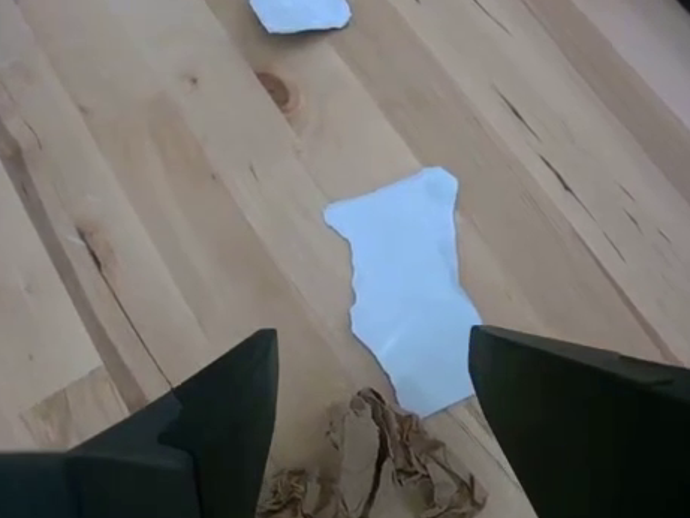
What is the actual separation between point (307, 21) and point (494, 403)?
233mm

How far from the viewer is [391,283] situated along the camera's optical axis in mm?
227

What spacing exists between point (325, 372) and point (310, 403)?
0.015 meters

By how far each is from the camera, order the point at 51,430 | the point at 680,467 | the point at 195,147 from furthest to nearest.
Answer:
the point at 195,147, the point at 51,430, the point at 680,467

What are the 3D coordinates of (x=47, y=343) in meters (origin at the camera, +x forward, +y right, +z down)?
(0.211, -0.134, 0.038)

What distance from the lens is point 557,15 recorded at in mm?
274

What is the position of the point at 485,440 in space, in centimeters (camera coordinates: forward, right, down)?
(21.1, 6.1, 7.9)

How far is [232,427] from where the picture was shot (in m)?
0.075

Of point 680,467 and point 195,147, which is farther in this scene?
point 195,147

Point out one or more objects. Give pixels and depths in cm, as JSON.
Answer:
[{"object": "crumpled brown scrap", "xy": [361, 469], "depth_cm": 20.5}]

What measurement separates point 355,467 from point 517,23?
0.247 metres

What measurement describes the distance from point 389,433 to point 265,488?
0.057 m

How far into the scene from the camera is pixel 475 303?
227mm

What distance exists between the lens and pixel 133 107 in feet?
0.802

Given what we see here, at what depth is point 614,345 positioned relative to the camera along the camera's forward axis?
226 millimetres

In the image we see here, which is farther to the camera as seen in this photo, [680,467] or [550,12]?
[550,12]

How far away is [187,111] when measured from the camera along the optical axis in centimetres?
24.5

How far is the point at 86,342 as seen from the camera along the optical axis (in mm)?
212
